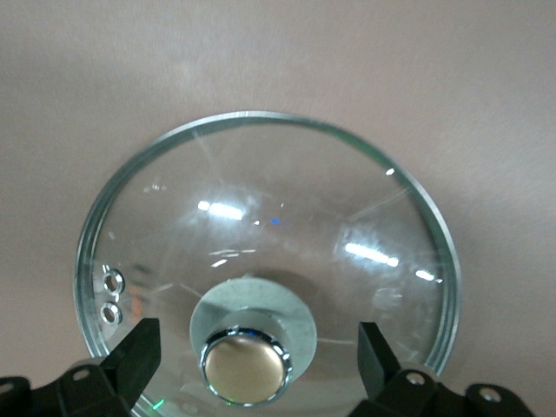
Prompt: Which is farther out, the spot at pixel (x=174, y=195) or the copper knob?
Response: spot at pixel (x=174, y=195)

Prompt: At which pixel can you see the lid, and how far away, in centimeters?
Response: (x=261, y=199), 20.4cm

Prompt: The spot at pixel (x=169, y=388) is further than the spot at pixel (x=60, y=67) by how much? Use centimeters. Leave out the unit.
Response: 4.2

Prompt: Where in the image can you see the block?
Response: Not in this picture.

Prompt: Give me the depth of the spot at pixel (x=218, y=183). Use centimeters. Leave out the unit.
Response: 20.3

